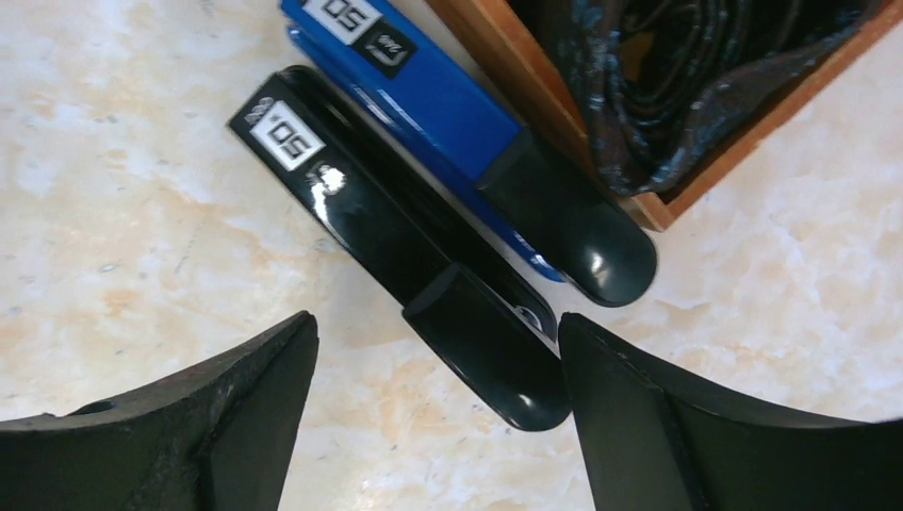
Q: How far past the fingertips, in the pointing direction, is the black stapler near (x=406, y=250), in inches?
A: Around 0.6 in
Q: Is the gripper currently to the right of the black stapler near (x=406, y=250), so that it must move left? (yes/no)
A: Yes
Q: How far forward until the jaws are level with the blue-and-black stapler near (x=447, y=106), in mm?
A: Around 43 mm
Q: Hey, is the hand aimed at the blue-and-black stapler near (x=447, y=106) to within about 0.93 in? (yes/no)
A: No
